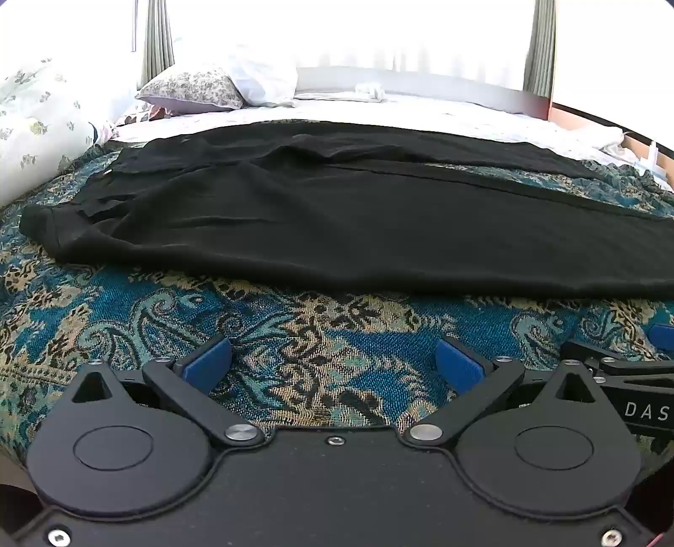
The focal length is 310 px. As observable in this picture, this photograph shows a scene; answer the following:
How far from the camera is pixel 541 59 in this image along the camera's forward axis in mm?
1211

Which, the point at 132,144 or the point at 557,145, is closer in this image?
the point at 132,144

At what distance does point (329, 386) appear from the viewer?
0.129m

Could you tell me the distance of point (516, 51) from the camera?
126.1 cm

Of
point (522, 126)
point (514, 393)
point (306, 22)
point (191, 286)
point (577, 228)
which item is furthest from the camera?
point (306, 22)

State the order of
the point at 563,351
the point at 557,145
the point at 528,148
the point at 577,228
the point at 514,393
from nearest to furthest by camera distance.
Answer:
the point at 514,393, the point at 563,351, the point at 577,228, the point at 528,148, the point at 557,145

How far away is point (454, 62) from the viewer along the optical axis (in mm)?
1364

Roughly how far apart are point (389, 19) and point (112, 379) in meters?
1.809

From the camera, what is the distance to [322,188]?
0.294 meters

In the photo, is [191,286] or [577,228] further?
[577,228]

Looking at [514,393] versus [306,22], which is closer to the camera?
[514,393]

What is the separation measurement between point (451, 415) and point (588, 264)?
0.781 ft

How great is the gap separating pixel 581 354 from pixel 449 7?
6.104 ft

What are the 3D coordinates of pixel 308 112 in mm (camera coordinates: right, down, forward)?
(-75, -434, 813)

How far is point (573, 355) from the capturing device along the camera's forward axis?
0.132 metres

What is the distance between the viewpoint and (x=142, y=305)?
0.532 ft

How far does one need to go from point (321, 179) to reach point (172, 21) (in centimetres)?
180.1

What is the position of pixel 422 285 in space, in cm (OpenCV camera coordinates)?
(5.1, 1.1, 17.9)

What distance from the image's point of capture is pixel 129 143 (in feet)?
1.928

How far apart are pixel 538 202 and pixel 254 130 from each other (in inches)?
18.69

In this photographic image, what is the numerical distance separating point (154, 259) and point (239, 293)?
0.236 ft

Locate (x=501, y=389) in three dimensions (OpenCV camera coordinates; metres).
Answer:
(0.044, 0.033, 0.071)

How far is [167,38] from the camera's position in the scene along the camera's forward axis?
3.902ft
